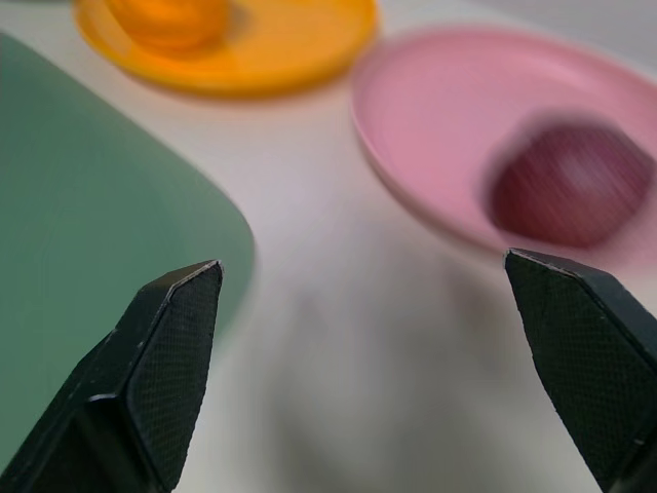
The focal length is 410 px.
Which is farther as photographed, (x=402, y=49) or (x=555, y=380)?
(x=402, y=49)

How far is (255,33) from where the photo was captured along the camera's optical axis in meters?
0.296

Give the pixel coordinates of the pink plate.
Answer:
(484, 134)

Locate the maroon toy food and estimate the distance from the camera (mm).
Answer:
[569,185], 157 mm

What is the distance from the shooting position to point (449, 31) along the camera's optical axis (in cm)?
28.1

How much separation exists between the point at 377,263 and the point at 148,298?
124mm

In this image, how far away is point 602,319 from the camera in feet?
0.220

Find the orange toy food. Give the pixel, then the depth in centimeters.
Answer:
(168, 17), 24.9 centimeters

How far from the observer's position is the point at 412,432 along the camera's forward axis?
0.136 meters

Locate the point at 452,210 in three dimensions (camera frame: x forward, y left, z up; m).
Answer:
(0.196, -0.062, 0.017)

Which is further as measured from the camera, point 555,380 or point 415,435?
point 415,435

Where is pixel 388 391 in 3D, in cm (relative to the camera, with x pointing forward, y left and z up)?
(14.6, -2.4, -5.3)

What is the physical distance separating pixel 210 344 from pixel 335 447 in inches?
2.63

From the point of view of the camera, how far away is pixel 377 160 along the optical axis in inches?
8.23

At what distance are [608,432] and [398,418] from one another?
0.082 metres

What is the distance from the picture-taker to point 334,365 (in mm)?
152

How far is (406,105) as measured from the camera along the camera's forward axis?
24.6 centimetres

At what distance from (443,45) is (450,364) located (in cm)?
23.0

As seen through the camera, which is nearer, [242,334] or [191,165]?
[242,334]

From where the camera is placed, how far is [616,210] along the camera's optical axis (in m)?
0.156
